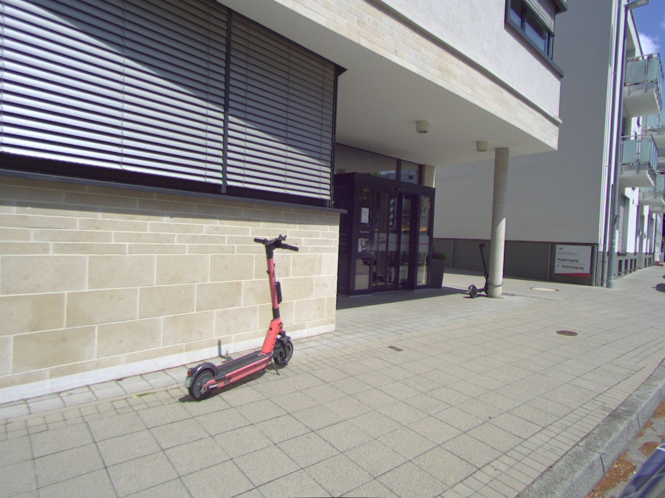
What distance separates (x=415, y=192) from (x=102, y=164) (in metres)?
7.62

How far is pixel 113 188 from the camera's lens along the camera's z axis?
132 inches

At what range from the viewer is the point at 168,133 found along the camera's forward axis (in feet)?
12.1

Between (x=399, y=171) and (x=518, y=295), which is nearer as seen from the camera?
(x=518, y=295)

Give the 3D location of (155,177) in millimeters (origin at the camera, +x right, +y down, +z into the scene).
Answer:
(-1556, -610, 3655)

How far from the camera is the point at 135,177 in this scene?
3.53m

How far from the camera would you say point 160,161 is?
3.63 meters

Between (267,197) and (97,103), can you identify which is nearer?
(97,103)

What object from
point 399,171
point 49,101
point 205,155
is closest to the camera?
point 49,101

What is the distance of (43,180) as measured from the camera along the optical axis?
3004mm

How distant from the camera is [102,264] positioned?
10.9 feet

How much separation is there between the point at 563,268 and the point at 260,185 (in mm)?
13220

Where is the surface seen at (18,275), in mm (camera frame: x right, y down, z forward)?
(-2194, 180, 2917)

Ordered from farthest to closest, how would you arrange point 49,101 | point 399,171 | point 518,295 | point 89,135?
1. point 399,171
2. point 518,295
3. point 89,135
4. point 49,101

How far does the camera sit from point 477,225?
1788 centimetres

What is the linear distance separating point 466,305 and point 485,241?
247 centimetres

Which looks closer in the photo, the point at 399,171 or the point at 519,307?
the point at 519,307

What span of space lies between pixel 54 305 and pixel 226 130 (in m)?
2.13

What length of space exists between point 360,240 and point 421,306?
191cm

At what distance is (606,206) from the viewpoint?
532 inches

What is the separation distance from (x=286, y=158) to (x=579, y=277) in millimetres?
12744

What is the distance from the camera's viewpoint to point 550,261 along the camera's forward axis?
48.3ft

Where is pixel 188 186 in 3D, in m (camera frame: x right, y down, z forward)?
(-1.36, -0.57, 3.92)
